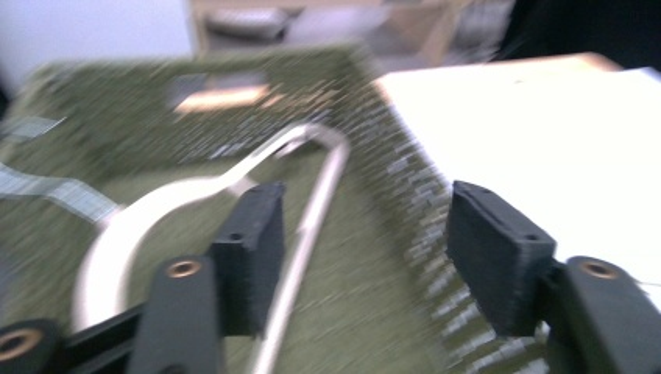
In this picture, how far from the camera is the spot at pixel [17, 70]? Answer: 112.4 centimetres.
is the camera less than 100 centimetres away from the spot at pixel [226, 49]
Answer yes or no. Answer: No.
What is the distance between the camera and the spot at pixel [335, 74]? Answer: 33.6 centimetres.
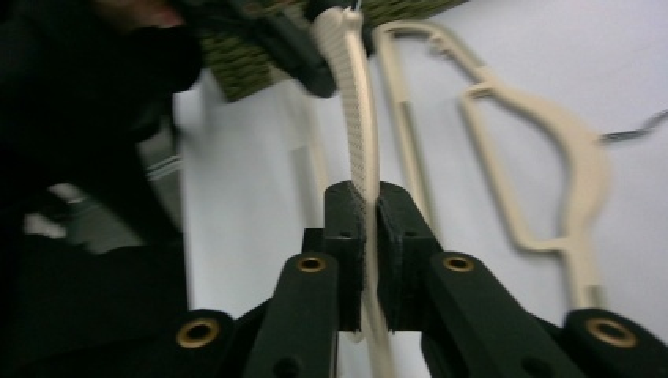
In this picture, how far from the camera is the spot at pixel [497, 145]? Answer: 25.5 centimetres.
is the camera less than 20 centimetres away from the spot at pixel [618, 114]
Answer yes or no. Answer: No.
What is the distance between the camera and the spot at pixel [244, 52]? Answer: 34.9 centimetres.
